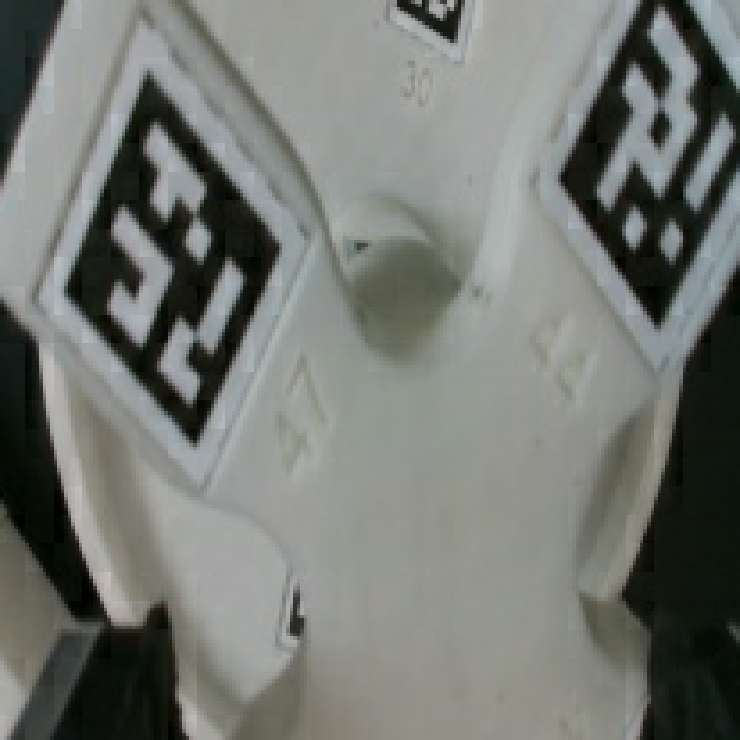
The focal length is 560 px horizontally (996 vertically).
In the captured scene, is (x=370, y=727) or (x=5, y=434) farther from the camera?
(x=5, y=434)

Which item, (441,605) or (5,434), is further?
(5,434)

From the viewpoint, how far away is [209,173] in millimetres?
71

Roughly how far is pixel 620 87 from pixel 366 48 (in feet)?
0.361

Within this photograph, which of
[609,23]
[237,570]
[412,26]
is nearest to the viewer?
[609,23]

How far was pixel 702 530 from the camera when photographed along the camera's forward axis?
208 millimetres

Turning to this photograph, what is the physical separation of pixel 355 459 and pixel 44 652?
152 millimetres

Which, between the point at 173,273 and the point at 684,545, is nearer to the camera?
the point at 173,273

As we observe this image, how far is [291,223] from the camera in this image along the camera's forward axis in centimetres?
7.3

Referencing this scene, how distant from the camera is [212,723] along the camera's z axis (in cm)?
19.5

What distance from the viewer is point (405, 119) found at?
177mm

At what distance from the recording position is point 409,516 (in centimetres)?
8.1

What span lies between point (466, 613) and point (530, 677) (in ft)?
0.040

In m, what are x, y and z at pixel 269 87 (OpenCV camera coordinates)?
(-0.030, -0.048, 0.172)

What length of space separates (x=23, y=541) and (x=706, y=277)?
202 mm

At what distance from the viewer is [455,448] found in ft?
0.262

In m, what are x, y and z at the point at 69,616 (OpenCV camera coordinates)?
(-0.103, 0.048, 0.195)

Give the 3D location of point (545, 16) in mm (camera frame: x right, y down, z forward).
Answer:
(54, -62, 175)

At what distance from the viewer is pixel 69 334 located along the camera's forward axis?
0.073 meters

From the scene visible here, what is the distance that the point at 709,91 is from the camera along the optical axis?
0.245 ft

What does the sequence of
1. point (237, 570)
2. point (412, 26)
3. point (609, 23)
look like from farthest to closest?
point (237, 570)
point (412, 26)
point (609, 23)

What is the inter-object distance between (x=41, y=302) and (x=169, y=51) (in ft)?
0.080

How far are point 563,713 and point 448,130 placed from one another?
116mm
